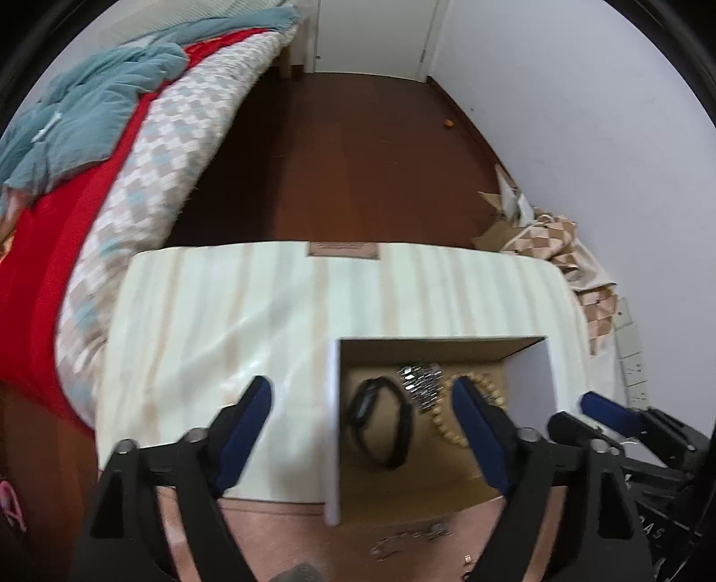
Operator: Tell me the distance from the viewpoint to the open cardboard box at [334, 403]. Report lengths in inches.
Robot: approximately 6 in
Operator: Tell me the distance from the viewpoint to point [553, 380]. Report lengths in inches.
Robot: approximately 7 in
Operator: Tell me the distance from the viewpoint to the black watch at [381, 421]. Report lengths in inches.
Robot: approximately 8 in
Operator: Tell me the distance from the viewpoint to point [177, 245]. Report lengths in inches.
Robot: approximately 29 in
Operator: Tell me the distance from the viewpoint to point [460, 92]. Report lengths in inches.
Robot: approximately 48 in
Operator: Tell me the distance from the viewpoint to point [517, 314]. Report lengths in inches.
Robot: approximately 11 in
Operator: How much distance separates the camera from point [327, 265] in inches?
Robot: approximately 10 in
